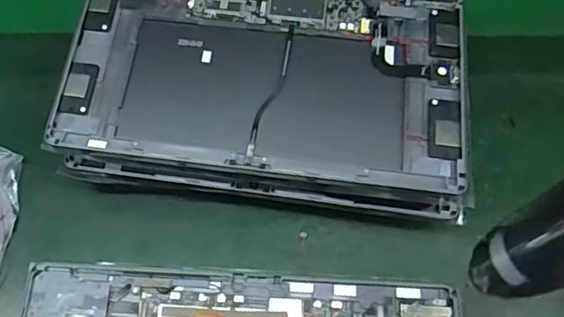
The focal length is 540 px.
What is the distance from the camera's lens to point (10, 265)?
35.2 cm

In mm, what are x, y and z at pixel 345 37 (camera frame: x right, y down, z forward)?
(42, -81, 372)

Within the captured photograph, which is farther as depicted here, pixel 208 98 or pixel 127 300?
pixel 208 98

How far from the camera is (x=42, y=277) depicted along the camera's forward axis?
32.0 centimetres

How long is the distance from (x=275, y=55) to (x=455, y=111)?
0.387ft

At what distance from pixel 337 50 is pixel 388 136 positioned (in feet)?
0.227

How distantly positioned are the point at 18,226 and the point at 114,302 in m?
0.101

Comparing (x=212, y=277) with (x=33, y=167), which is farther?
(x=33, y=167)

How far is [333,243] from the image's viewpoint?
0.368 metres

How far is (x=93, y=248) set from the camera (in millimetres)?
361

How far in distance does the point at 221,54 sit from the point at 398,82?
0.117 m

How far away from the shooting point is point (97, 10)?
369mm

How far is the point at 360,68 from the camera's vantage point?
365 mm

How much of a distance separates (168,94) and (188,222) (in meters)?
0.087

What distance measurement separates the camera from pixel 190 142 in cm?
33.5

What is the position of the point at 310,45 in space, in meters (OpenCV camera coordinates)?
(0.018, -0.076, 0.368)

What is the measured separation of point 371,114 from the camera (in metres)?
0.352

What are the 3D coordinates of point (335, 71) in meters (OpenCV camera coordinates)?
(0.035, -0.057, 0.363)

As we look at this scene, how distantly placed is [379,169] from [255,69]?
103 millimetres

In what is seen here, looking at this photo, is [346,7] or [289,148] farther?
[346,7]

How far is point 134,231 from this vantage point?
0.364 m
